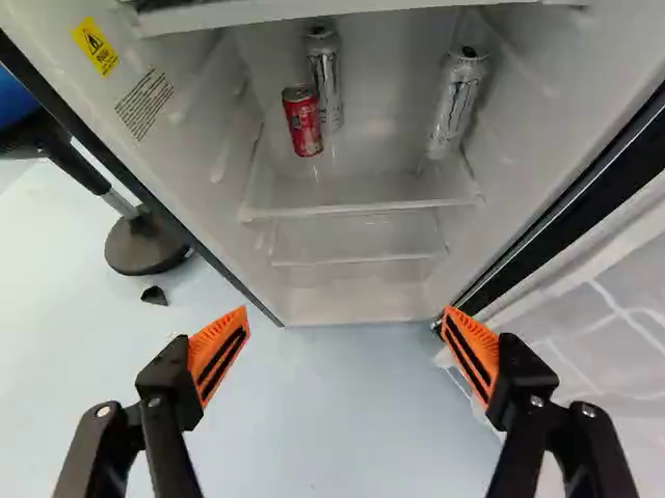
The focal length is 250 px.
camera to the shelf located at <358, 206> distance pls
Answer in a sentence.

The shelf located at <358, 206> is at a depth of 40.0 cm.

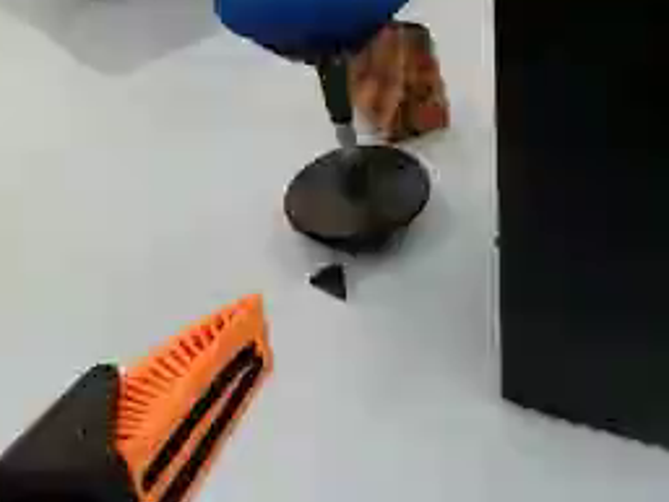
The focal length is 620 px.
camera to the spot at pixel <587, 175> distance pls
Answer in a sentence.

The spot at pixel <587, 175> is at a depth of 63.0 cm.

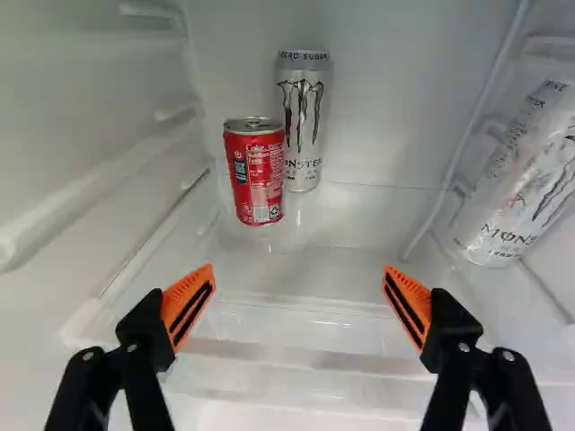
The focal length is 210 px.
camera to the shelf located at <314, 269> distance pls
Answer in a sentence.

The shelf located at <314, 269> is at a depth of 39.9 cm.

